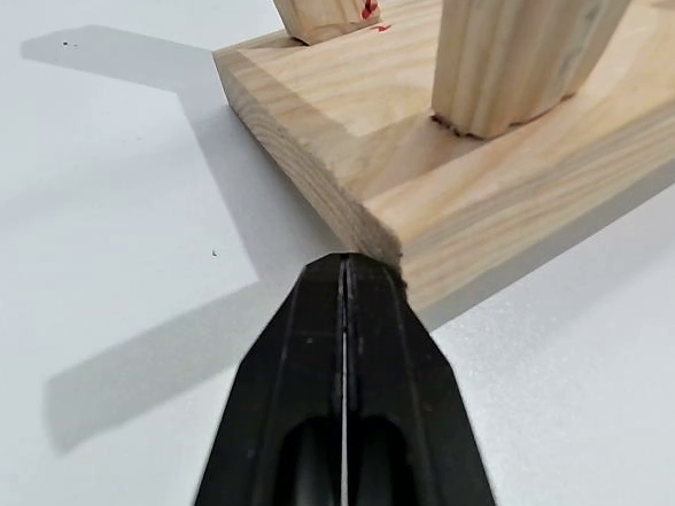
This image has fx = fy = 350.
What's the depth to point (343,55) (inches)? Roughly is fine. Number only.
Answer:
6
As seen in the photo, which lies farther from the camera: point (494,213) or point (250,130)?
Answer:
point (250,130)
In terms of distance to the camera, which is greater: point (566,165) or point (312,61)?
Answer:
point (312,61)
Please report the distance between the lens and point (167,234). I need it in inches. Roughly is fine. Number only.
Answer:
5
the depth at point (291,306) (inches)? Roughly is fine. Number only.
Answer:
3
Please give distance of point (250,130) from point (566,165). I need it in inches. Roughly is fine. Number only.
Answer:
5
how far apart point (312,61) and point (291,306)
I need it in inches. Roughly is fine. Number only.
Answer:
5
